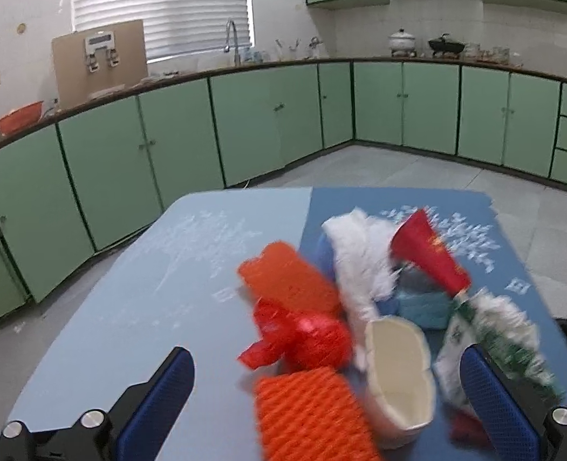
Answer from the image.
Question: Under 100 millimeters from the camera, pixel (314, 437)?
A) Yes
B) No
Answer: B

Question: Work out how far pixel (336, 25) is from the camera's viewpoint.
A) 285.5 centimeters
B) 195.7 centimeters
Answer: A

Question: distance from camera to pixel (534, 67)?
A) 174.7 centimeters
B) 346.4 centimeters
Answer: A

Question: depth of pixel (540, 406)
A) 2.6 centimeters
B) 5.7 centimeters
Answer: B

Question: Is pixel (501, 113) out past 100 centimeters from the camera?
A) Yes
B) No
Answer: A

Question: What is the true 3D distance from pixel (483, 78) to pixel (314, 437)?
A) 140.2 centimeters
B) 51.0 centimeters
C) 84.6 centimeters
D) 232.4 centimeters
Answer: D

